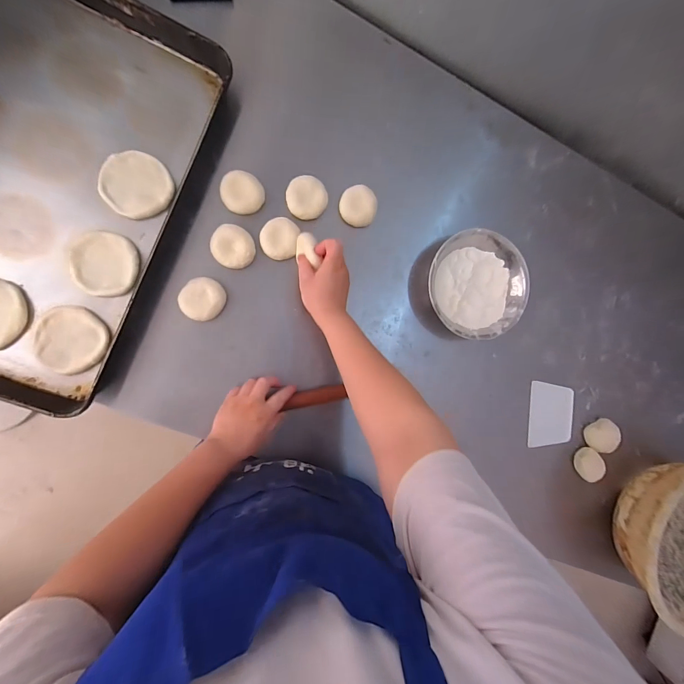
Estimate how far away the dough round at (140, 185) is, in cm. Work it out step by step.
Edge pixels: (97, 185), (175, 185)
Real size ≈ 12.3 cm
Apparent size = 175 - 97 = 78 px
Focal length ≈ 330 px
Distance from the camera = focal length × real size / apparent size = 330 × 12.3 / 78 = 52.0 cm
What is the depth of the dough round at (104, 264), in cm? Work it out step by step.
Edge pixels: (68, 264), (140, 264)
Real size ≈ 11.2 cm
Apparent size = 140 - 68 = 72 px
Distance from the camera = focal length × real size / apparent size = 330 × 11.2 / 72 = 51.3 cm
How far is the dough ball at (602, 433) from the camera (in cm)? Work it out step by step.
Edge pixels: (582, 436), (622, 436)
Real size ≈ 8.1 cm
Apparent size = 622 - 582 = 40 px
Distance from the camera = focal length × real size / apparent size = 330 × 8.1 / 40 = 66.8 cm
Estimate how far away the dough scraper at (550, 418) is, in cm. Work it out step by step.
Edge pixels: (544, 382), (540, 447)
Real size ≈ 13.4 cm
Apparent size = √((544 - 540)² + (447 - 382)²) = 65 px
Distance from the camera = focal length × real size / apparent size = 330 × 13.4 / 65 = 68.0 cm
